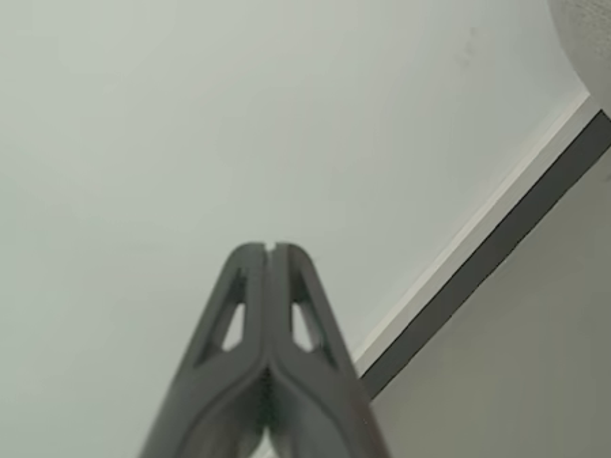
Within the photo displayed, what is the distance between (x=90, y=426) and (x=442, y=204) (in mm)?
528

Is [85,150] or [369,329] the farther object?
[369,329]

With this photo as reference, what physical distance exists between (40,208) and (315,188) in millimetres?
292

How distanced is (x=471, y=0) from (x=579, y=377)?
1.246 ft

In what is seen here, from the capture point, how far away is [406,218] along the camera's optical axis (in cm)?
74.7

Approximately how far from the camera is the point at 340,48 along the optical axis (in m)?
0.637

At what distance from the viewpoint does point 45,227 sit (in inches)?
27.33

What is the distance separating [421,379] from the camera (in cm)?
84.9

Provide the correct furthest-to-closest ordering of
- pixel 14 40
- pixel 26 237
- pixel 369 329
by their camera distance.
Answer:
pixel 369 329 > pixel 26 237 > pixel 14 40

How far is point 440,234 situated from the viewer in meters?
0.766

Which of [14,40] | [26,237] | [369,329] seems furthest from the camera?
[369,329]

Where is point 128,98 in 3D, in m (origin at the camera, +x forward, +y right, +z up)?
(0.635, -0.174, 0.128)

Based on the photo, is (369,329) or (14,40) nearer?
(14,40)

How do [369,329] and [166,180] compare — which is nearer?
[166,180]

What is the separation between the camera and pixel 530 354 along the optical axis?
722 millimetres

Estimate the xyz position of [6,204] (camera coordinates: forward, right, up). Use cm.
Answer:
(67.5, -31.5, 2.6)

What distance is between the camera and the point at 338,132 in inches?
26.84

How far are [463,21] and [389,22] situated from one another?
72 millimetres

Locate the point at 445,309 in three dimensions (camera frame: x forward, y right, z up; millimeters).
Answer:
(814, 169, -98)

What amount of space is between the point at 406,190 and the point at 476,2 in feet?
0.679

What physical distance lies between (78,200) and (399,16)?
0.375 metres

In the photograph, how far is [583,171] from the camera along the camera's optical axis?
29.10 inches

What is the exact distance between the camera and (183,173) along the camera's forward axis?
2.241 ft
